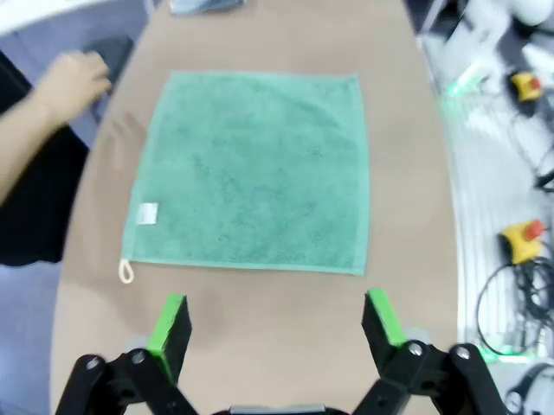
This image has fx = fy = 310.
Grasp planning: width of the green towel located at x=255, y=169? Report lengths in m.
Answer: Something like 0.352 m.
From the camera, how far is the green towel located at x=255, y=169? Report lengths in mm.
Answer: It's about 453 mm away.
